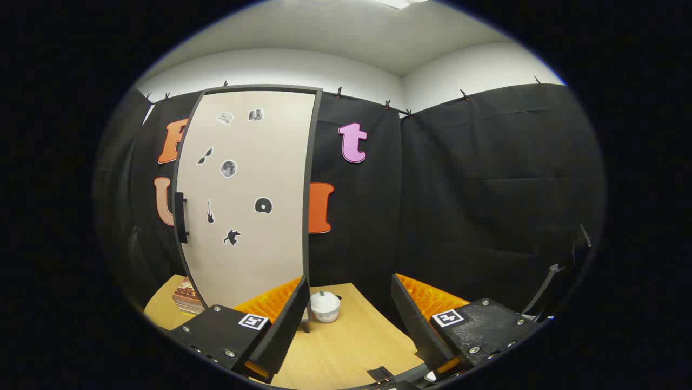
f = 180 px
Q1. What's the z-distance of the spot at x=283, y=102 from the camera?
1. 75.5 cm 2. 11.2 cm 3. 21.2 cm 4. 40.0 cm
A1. 4

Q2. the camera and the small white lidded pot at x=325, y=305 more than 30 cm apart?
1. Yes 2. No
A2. 1

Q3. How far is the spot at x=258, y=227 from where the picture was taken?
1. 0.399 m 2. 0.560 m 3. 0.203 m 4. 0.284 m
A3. 1

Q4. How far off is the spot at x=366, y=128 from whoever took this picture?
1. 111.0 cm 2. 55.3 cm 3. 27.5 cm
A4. 1

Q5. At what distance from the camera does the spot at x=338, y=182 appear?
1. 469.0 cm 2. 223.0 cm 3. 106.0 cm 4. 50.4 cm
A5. 3

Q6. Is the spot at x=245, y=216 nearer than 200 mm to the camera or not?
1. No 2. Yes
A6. 1

